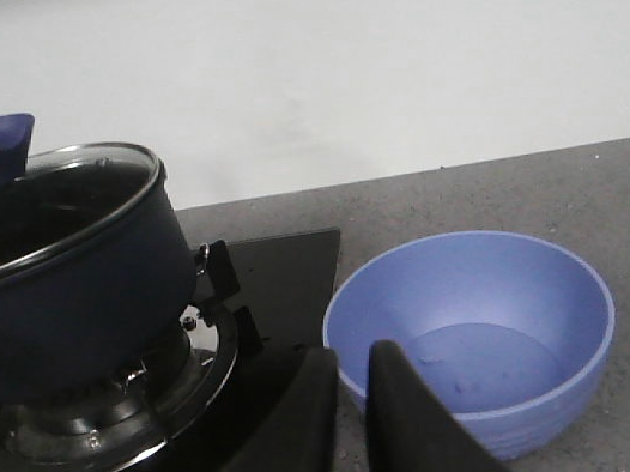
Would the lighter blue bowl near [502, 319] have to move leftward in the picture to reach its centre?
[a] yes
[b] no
[a] yes
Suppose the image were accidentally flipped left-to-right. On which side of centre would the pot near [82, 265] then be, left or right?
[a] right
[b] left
[a] right
